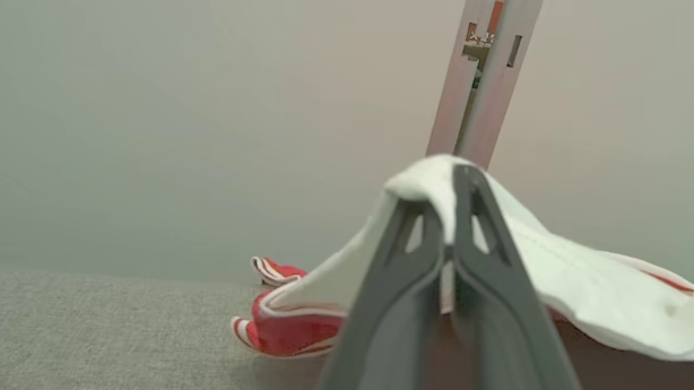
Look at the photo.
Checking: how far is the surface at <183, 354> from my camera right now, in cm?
27.4 cm
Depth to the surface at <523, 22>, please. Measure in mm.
541 mm
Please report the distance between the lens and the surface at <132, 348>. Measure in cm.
27.3 cm
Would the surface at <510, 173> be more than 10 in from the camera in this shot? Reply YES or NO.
YES
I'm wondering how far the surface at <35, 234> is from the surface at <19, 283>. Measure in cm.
32.4 cm
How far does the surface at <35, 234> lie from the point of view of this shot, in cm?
60.3 cm
